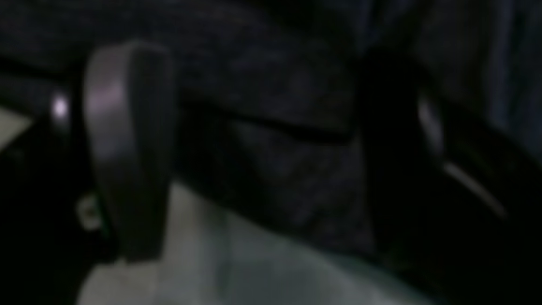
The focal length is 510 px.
<question>Work out how far the point at (x=314, y=250) is from the camera's viewpoint. Measure in millimetres.</question>
<answer>I'd estimate 135 mm.</answer>
<question>In this picture, how far from the camera is the point at (x=164, y=297), in millimetres?</question>
<answer>Its depth is about 147 mm.</answer>
<question>From where this photo was taken, how far away is the point at (x=6, y=126), in millimetres?</question>
<answer>The camera is 138 mm from the point at (x=6, y=126).</answer>
<question>Camera distance of the point at (x=529, y=35), in millimetres?</question>
<answer>It's about 108 mm away.</answer>
